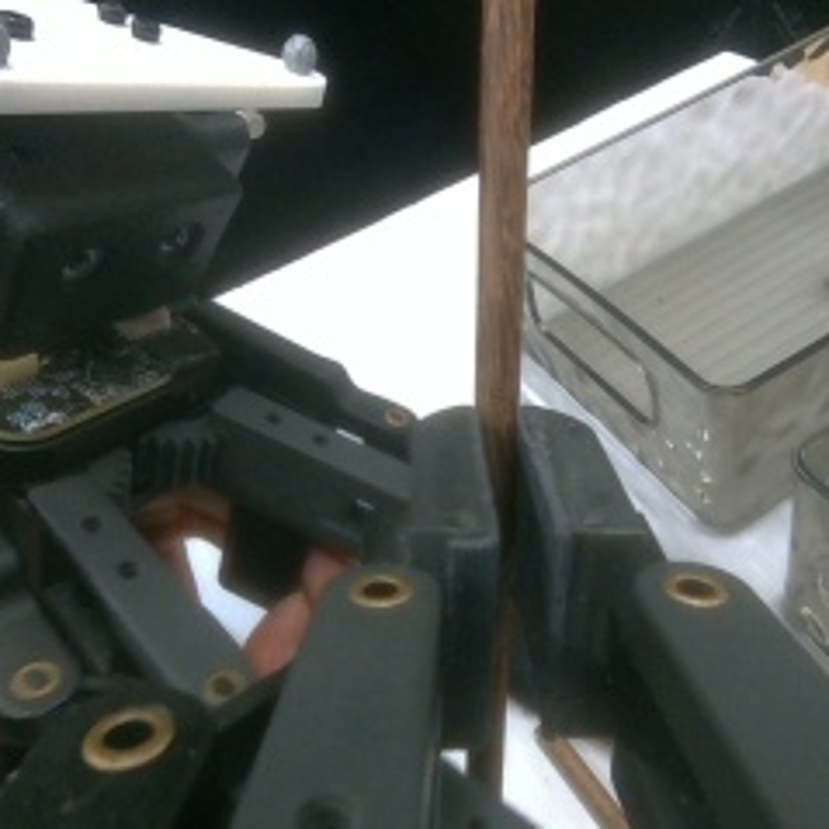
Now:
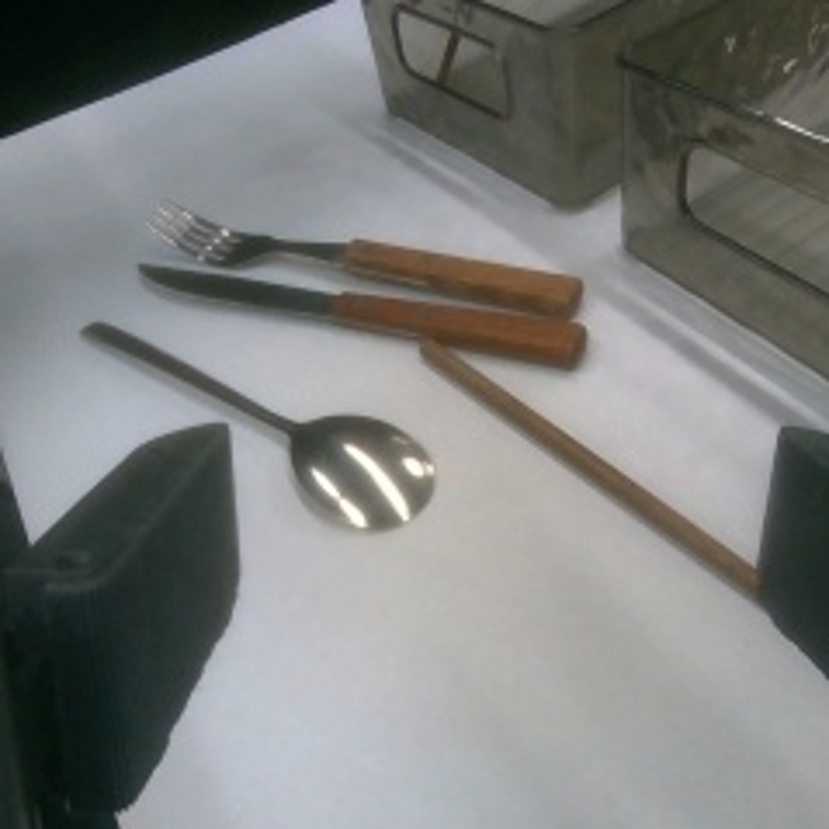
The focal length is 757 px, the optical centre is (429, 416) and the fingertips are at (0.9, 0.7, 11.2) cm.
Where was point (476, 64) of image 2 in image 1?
[618, 363]
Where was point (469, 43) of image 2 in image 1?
[612, 345]
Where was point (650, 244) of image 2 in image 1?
[820, 625]
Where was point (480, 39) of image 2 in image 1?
[624, 348]
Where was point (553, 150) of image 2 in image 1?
[706, 475]
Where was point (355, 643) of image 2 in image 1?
out of view
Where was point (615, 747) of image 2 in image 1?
out of view
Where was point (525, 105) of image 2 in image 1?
[674, 424]
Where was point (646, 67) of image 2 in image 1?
out of view
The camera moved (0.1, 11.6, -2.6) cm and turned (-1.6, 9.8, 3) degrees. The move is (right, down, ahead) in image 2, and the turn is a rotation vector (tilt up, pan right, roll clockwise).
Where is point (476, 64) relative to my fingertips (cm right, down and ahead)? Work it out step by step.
Same point in image 1: (618, 363)
Lens distortion: small
Corrected for the turn = (618, 363) rotated by (1.6, -9.8, -3) degrees = (482, 337)
Disparity in y = 337 - 64 = 273 px
Pixels from centre = 337 - 416 = -79 px
Depth = (focal length × move down - pixels from centre × move ahead) / disparity = (757 × 11.6 - (-79) × (-2.6)) / 273 = (8781.2 - 205.4) / 273 = 8575.8 / 273 = 31.4 cm
Right of the camera = (x - centre x) × depth / focal length = (476 - 429) × 31.4 / 757 = 1.9 cm
Down from the camera = (y - centre y) × depth / focal length = (64 - 416) × 31.4 / 757 = -14.6 cm
Offset = (right, down, depth) - fingertips = (1.9, -14.6, 31.4) - (0.9, 0.7, 11.2) = (1.0, -15.3, 20.2) cm
Would the fingertips close on that exact spot? no
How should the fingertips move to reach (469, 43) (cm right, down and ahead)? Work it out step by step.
Same point in image 1: (612, 345)
Lens distortion: small
Corrected for the turn = (612, 345) rotated by (1.6, -9.8, -3) degrees = (475, 320)
Disparity in y = 320 - 43 = 277 px
Pixels from centre = 320 - 416 = -96 px
Depth = (focal length × move down - pixels from centre × move ahead) / disparity = (757 × 11.6 - (-96) × (-2.6)) / 277 = (8781.2 - 249.6) / 277 = 8531.6 / 277 = 30.8 cm
Right of the camera = (x - centre x) × depth / focal length = (469 - 429) × 30.8 / 757 = 1.6 cm
Down from the camera = (y - centre y) × depth / focal length = (43 - 416) × 30.8 / 757 = -15.2 cm
Offset = (right, down, depth) - fingertips = (1.6, -15.2, 30.8) - (0.9, 0.7, 11.2) = (0.7, -15.9, 19.6) cm
Would the fingertips close on that exact spot? no
